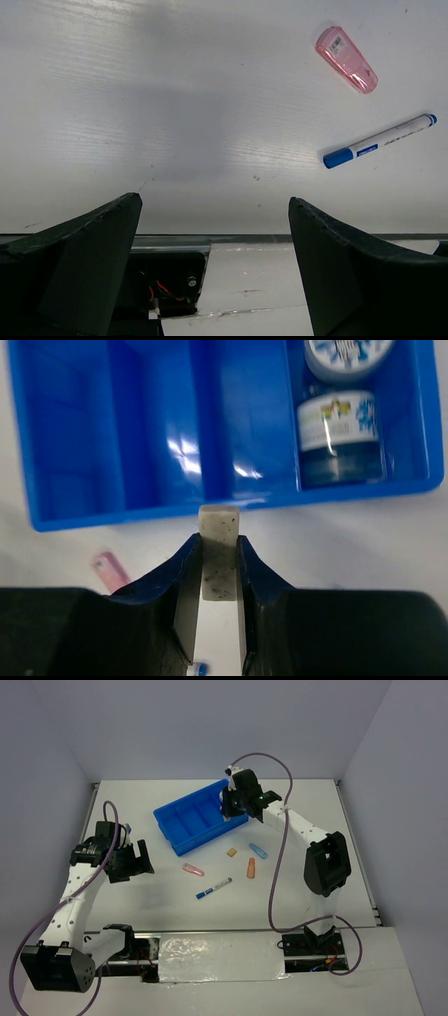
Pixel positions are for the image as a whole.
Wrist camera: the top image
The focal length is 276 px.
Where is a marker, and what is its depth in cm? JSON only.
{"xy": [382, 140], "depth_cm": 32.2}
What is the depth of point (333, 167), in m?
0.339
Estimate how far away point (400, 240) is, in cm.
44.3
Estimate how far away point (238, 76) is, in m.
0.259
